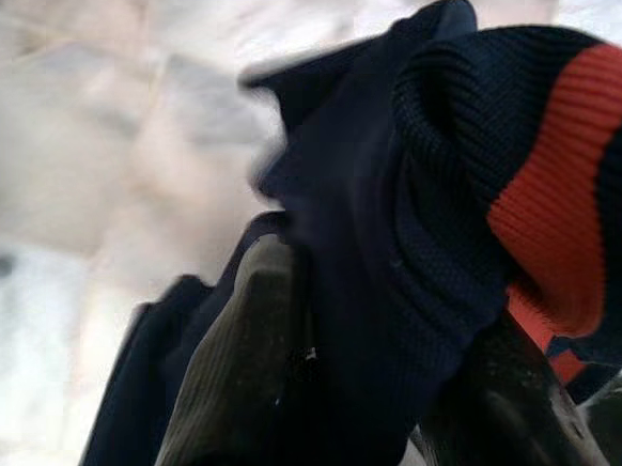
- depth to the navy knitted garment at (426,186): 0.056 m.
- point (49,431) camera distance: 0.679 m.
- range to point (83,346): 0.664 m.
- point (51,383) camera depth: 0.669 m.
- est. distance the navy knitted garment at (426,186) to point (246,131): 0.620 m.
